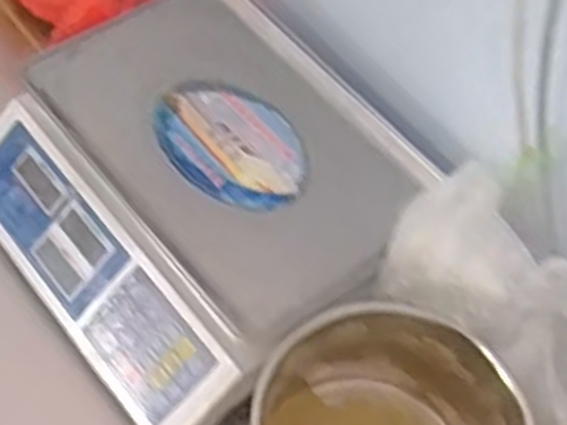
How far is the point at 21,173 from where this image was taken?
2.541 ft

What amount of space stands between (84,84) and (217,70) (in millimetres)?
120

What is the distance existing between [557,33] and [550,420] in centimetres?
27.8

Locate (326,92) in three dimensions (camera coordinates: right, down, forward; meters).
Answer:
(0.036, -0.104, 0.795)

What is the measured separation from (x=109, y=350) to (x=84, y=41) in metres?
0.277

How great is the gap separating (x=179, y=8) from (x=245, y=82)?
0.310 feet

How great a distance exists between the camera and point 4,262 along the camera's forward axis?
2.639ft

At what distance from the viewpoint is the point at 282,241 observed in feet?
2.321

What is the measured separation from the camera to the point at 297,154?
76.9 centimetres

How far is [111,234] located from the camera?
72.2 centimetres

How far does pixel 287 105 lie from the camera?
2.623ft

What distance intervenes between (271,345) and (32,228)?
0.251 metres

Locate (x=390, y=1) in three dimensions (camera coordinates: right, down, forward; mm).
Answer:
(191, -385, 1685)

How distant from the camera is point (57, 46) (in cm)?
78.4

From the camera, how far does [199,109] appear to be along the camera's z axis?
77.9 cm

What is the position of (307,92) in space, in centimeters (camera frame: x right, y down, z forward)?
(1.9, -10.5, 79.7)

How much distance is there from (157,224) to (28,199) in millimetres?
141

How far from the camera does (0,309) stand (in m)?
0.779
